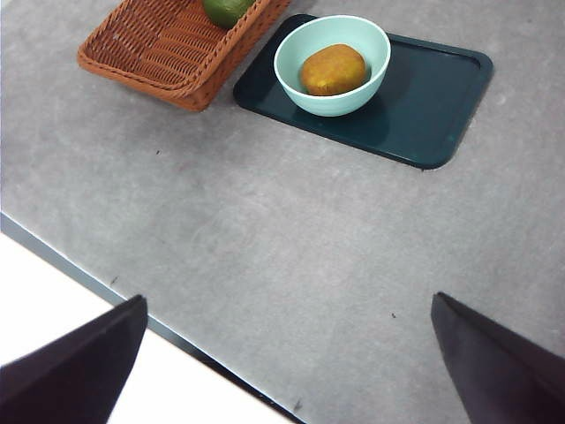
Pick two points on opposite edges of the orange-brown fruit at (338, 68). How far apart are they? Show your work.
True span ~ 7.0 cm
Opposite edges: (301, 83), (363, 59)
Apparent span = sqrt((363 - 301)**2 + (83 - 59)**2) = 66 px
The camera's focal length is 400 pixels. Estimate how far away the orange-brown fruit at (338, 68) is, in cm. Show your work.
Depth = focal length * true span / apparent span = 400 * 7.0 / 66 = 42.4 cm
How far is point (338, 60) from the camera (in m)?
0.425
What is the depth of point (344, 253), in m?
0.371
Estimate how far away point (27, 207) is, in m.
0.469
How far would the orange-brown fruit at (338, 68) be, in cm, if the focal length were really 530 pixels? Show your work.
Depth = focal length * true span / apparent span = 530 * 7.0 / 66 = 56.2 cm
